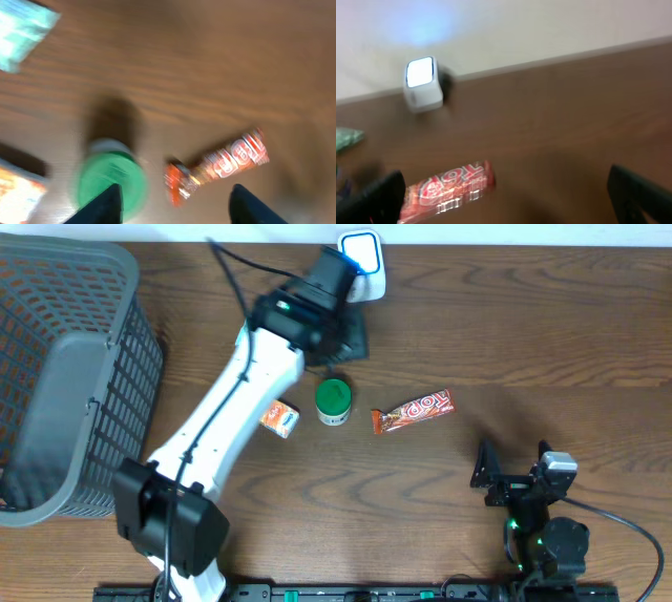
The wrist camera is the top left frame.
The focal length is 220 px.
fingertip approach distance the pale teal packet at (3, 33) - 174 mm.
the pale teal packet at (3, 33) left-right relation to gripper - Left.
